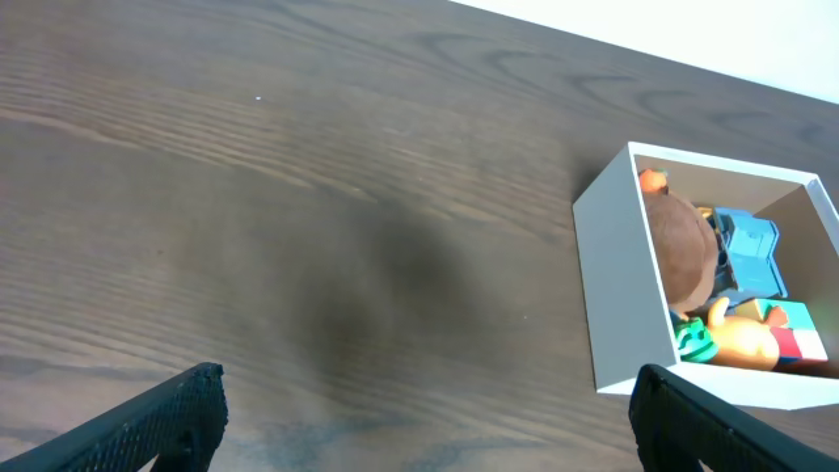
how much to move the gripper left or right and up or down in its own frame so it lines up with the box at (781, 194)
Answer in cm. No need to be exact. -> Shift 33 cm right and 6 cm down.
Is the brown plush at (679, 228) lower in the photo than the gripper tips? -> No.
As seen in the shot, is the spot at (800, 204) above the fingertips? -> Yes.
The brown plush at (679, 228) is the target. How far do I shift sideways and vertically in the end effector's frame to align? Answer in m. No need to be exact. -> Move 0.20 m right and 0.07 m down.
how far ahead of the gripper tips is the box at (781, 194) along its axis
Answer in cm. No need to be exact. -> I'd say 30 cm.
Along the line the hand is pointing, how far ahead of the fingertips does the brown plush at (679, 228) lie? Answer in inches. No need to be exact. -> Close to 9 in.
